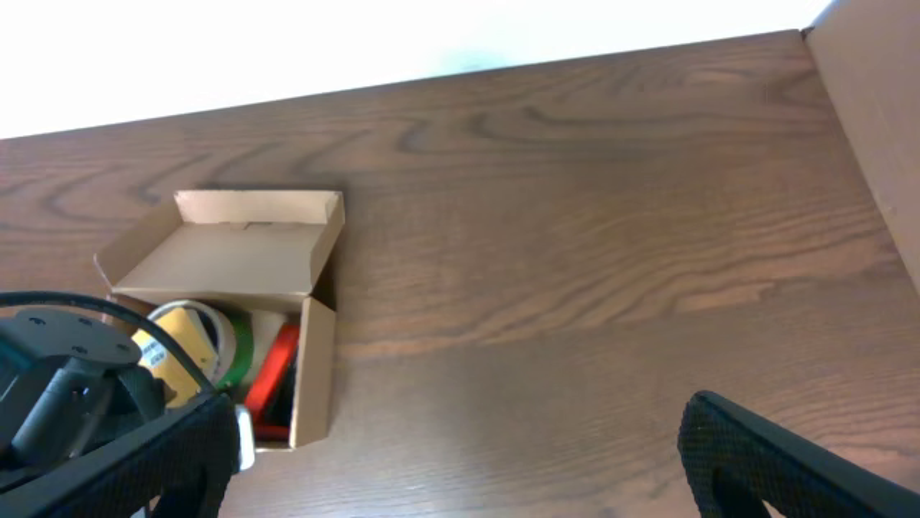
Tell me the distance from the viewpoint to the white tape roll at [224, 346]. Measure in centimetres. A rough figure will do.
about 45 cm
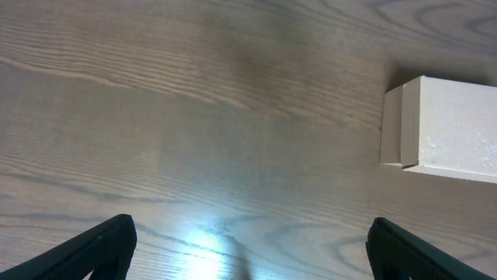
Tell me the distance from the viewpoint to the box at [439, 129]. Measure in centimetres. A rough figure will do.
about 36 cm
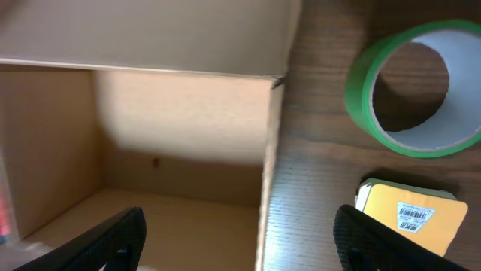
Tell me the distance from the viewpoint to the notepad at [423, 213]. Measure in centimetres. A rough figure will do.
about 21 cm
